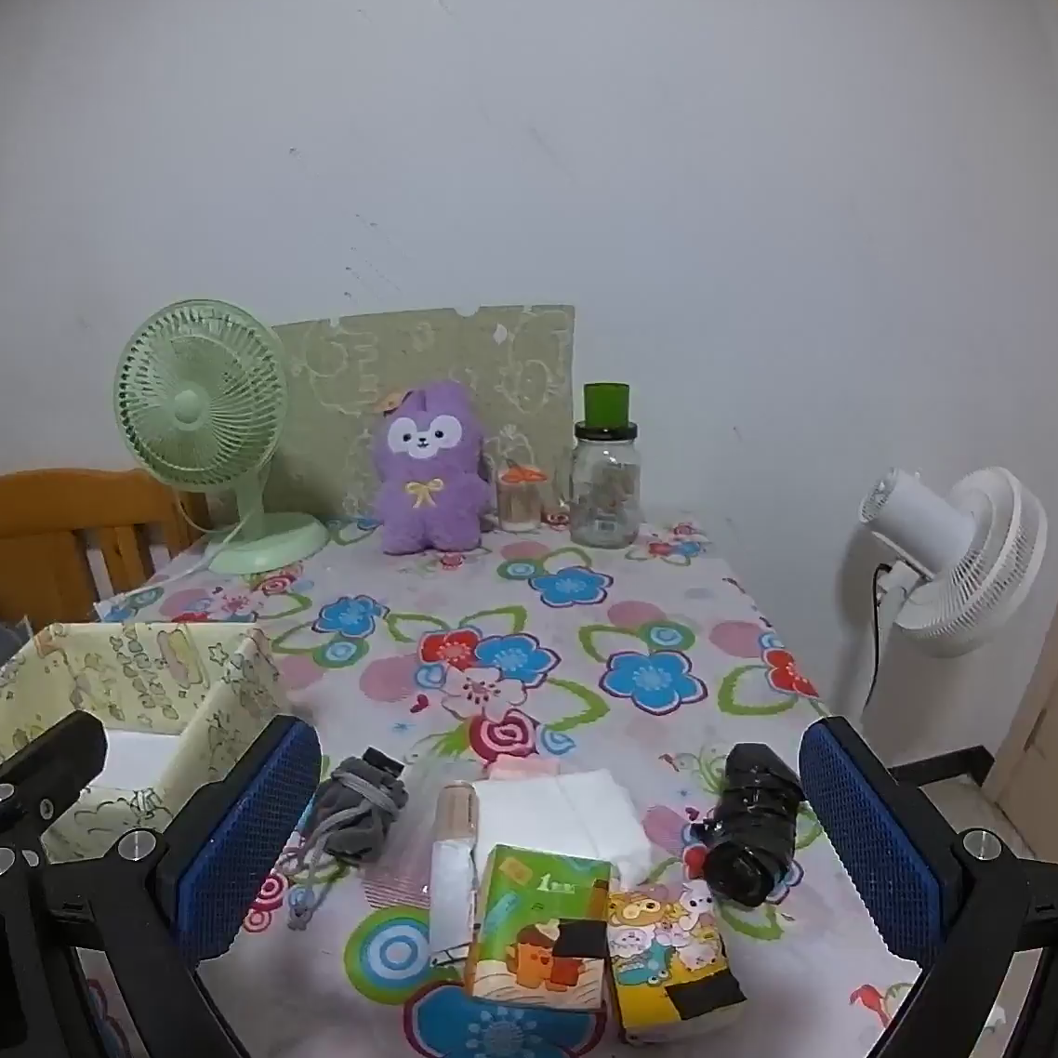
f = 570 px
Considering only width, is the purple plush toy narrow enough to pass between fingers opened to 10 inches? Return a boolean.
Answer:
true
which direction does the purple plush toy need to be dragged to reach the green desk fan, right or left?
Answer:
left
